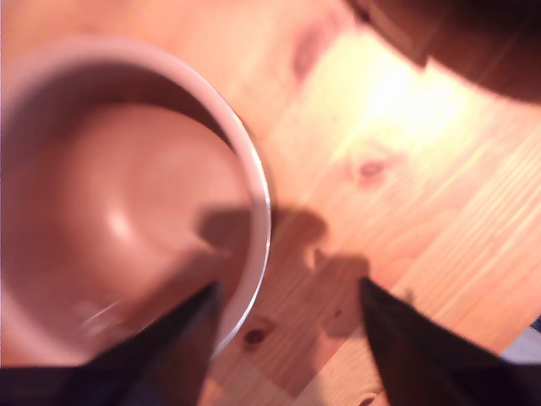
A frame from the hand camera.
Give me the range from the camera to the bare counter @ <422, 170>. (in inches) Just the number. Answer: 9.9
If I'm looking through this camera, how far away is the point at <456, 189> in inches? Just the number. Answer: 9.8
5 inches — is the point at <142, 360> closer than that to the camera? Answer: yep
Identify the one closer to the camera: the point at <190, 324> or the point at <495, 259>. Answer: point at <190, 324>
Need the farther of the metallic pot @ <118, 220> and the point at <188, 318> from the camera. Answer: metallic pot @ <118, 220>
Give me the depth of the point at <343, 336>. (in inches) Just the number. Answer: 10.9
